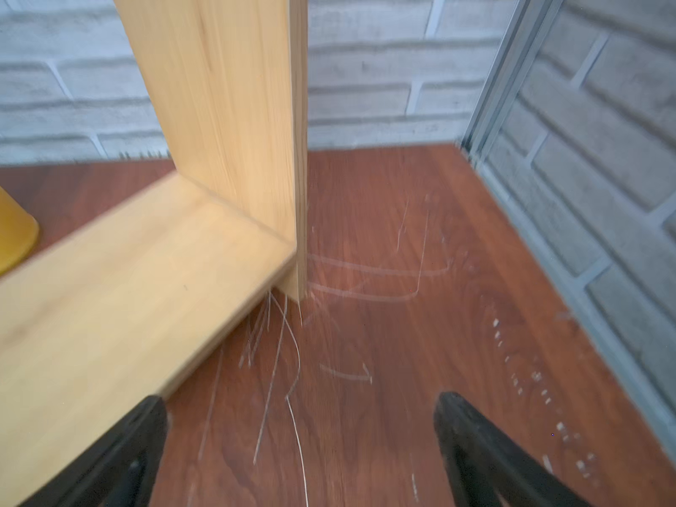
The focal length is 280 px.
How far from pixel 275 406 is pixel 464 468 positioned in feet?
0.517

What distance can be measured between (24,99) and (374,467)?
59.8 cm

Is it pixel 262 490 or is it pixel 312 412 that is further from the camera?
pixel 312 412

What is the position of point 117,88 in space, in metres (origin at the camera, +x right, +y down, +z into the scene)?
(-0.310, -0.217, 0.361)

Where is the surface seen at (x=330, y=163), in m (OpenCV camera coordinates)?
(-0.014, -0.122, 0.410)

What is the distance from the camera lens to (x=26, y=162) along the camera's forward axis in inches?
16.03

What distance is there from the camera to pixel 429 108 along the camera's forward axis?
17.78 inches

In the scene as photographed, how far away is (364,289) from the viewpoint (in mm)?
285

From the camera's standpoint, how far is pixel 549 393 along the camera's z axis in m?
0.244

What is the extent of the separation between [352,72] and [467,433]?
42.0 centimetres

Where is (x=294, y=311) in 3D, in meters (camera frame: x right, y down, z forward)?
(-0.042, 0.050, 0.263)

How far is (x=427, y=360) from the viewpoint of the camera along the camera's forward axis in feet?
0.815

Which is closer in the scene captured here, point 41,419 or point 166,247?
point 41,419

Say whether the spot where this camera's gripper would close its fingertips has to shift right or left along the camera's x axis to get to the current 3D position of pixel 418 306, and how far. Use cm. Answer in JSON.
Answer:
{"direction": "right", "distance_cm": 8.5}

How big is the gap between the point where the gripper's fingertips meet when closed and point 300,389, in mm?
140

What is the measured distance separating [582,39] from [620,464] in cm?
35.8

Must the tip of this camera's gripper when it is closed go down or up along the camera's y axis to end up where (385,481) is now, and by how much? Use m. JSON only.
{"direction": "down", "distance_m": 0.092}

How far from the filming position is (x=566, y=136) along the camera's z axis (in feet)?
1.169

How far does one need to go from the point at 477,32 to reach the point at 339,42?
178mm

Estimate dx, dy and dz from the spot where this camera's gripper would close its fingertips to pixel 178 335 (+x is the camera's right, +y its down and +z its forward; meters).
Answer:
(-0.089, -0.001, 0.072)

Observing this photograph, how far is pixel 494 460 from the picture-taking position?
0.263 ft

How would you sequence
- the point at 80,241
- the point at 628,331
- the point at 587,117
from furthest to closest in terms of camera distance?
the point at 587,117 > the point at 628,331 > the point at 80,241

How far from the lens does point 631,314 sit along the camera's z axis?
299 millimetres

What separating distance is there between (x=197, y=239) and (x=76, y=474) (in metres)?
0.181

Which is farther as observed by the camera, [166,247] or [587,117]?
[587,117]

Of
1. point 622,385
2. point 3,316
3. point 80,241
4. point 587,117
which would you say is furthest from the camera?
point 587,117

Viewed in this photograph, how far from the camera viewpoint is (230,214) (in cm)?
23.0
